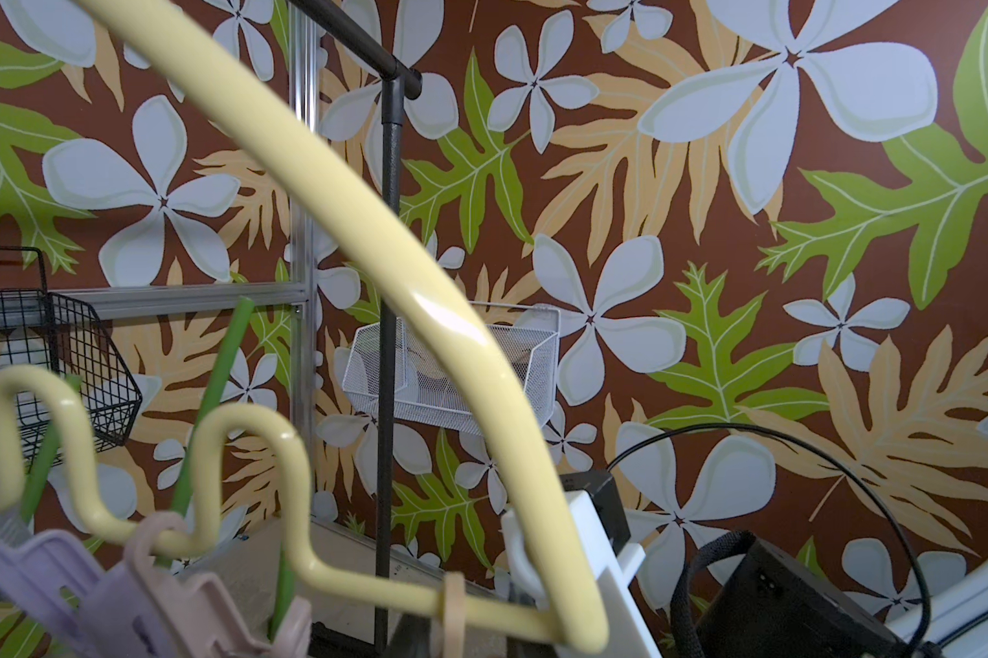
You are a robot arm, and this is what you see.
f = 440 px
Centering the tool tip on the tan clothespin @ (450, 631) calls for a sideways translation of 0.4 centimeters left.
